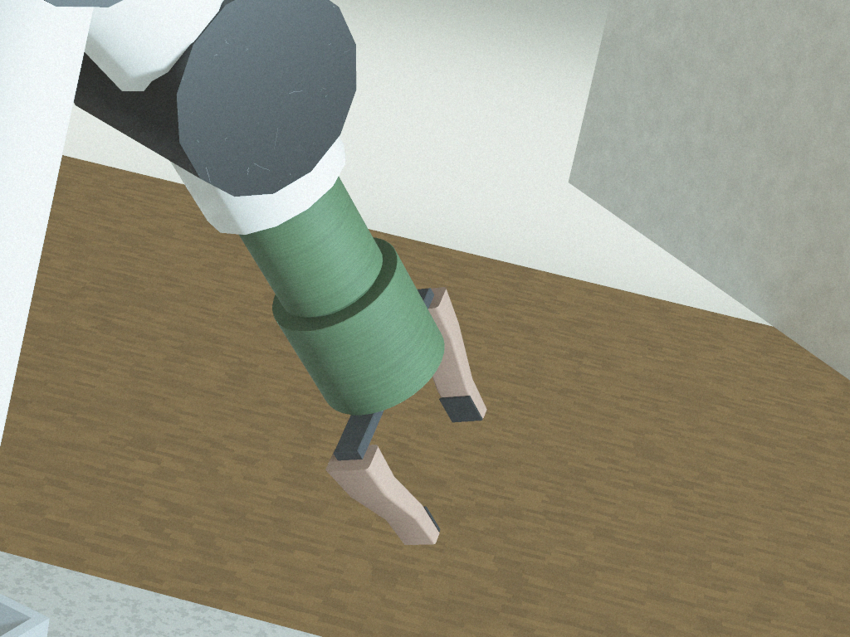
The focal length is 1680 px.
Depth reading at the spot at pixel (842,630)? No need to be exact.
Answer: ~354 cm
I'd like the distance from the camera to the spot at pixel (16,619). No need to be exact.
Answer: ~117 cm
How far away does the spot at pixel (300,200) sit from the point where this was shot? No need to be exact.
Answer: ~73 cm
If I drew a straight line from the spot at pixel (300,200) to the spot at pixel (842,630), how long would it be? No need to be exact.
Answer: ~305 cm
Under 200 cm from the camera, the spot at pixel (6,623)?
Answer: Yes
